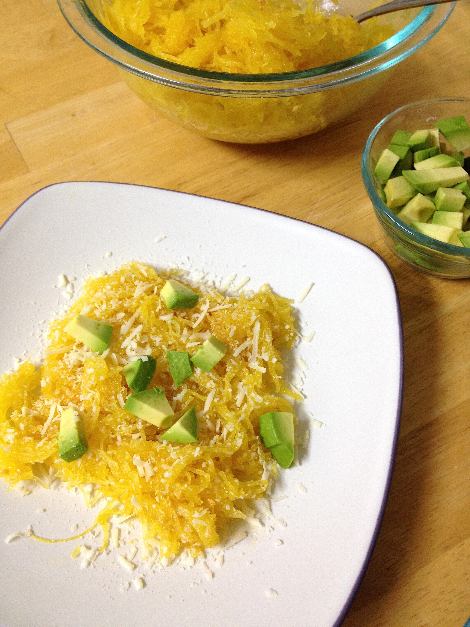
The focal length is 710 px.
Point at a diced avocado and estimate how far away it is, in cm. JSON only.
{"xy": [72, 435], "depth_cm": 37.1}
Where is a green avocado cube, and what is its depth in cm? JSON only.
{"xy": [278, 436], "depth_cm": 37.6}
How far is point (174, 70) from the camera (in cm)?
39.1
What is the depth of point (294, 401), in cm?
40.2
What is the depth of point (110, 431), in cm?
38.6
